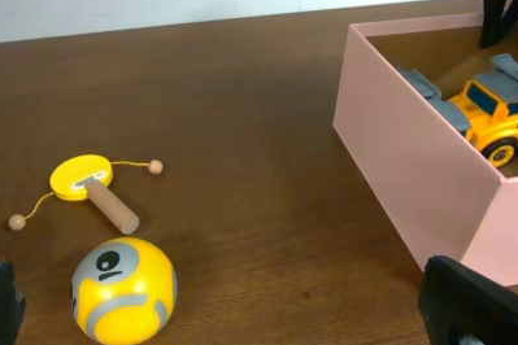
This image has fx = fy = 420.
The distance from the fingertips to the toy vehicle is 30.4 centimeters.
